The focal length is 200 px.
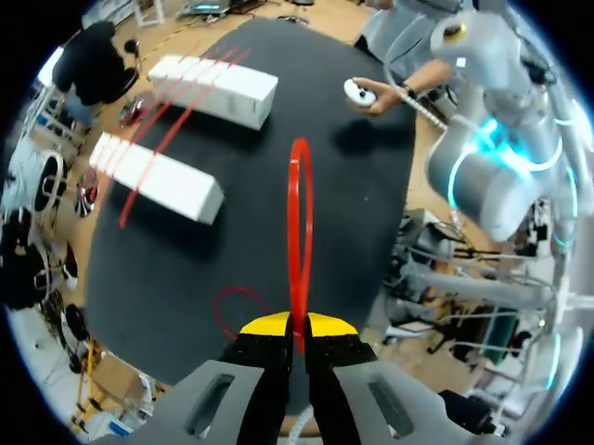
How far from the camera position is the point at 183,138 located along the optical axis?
0.330m

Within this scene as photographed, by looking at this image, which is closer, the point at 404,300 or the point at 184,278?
the point at 184,278

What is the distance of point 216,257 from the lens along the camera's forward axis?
0.342 meters

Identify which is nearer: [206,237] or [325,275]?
[206,237]

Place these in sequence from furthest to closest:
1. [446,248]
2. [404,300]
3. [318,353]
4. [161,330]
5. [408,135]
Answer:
[446,248], [404,300], [408,135], [161,330], [318,353]

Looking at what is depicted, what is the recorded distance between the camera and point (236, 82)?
0.836ft

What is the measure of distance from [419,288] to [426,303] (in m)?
0.149

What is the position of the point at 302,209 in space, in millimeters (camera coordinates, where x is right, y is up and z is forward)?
(2, 39, 385)

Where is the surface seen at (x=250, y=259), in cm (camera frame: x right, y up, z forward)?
(-9.6, -5.6, 35.9)

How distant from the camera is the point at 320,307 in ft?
1.272

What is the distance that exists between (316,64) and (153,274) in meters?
0.672

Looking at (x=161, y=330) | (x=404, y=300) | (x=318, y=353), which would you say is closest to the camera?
(x=318, y=353)

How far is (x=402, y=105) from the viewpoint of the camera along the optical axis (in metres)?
0.487

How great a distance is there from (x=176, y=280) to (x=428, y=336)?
2070 mm

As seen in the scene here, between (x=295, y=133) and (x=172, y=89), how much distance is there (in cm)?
29.8

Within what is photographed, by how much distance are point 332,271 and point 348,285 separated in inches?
1.99

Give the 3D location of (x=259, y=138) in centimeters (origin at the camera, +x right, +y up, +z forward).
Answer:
(-8.7, 18.9, 37.2)

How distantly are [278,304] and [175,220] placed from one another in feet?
0.858

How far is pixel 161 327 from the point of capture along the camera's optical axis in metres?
0.299

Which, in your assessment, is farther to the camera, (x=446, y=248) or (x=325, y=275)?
(x=446, y=248)

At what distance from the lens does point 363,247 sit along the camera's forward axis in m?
0.417

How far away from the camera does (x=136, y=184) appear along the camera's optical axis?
209mm

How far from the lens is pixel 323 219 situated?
397 mm
